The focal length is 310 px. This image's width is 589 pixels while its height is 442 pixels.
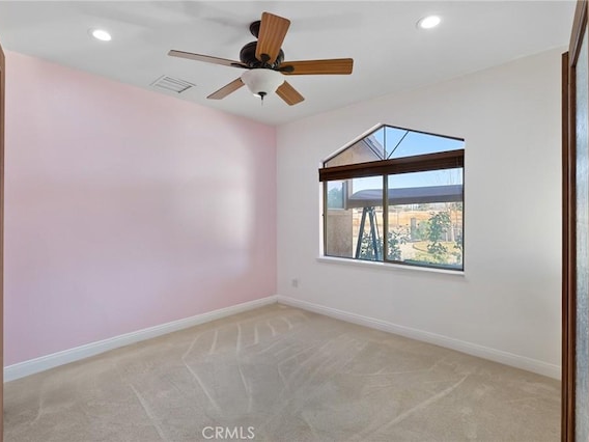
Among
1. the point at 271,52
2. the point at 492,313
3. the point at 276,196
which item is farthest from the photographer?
the point at 276,196

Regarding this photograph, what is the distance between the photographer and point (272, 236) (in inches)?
182

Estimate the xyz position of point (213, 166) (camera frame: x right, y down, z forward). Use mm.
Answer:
(-1018, -678, 3885)

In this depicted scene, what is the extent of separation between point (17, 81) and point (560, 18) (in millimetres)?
4017

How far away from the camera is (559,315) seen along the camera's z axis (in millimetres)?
2524

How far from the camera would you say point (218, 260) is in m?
3.95

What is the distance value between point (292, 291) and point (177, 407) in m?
2.51

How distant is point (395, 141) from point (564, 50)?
151 centimetres

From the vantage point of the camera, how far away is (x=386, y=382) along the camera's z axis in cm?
243

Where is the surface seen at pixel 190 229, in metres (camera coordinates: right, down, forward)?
(-1.22, 0.10, 3.65)

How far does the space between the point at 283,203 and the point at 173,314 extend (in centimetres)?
208

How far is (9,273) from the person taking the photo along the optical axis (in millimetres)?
2432

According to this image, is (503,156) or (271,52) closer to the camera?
(271,52)

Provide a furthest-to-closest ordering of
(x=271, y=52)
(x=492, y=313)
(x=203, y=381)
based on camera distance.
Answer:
1. (x=492, y=313)
2. (x=203, y=381)
3. (x=271, y=52)

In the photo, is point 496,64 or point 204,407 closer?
point 204,407

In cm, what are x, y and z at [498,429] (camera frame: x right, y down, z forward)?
(122, 125, 192)

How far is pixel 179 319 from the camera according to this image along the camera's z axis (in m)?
3.54

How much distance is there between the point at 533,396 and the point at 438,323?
966 mm

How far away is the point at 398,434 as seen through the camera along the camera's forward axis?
73.5 inches

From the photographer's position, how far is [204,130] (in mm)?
3779

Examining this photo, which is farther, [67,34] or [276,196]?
[276,196]

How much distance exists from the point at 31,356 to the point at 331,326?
2.82m

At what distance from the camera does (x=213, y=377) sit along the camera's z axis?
2479mm
